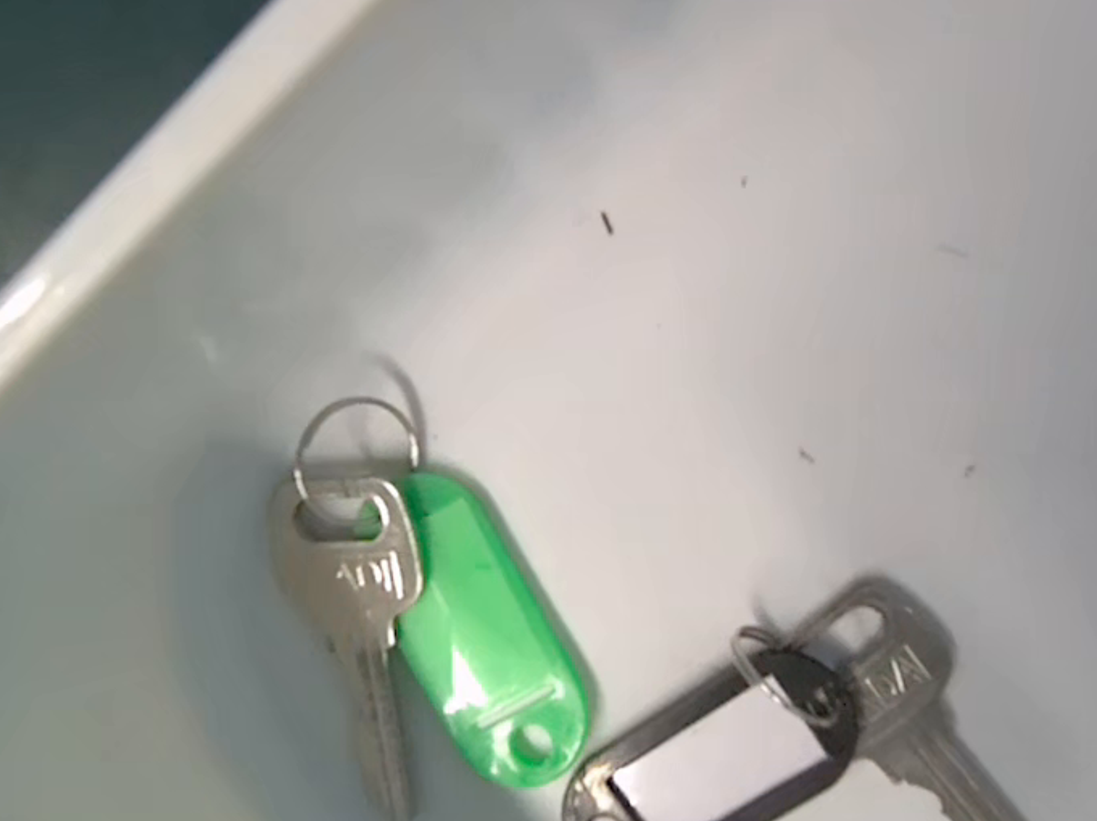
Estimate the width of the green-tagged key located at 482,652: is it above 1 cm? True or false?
True
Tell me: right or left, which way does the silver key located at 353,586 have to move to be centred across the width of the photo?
Right
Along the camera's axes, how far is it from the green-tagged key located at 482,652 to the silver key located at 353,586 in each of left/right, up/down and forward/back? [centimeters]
Left 1.9 cm, up 0.9 cm, back 0.1 cm
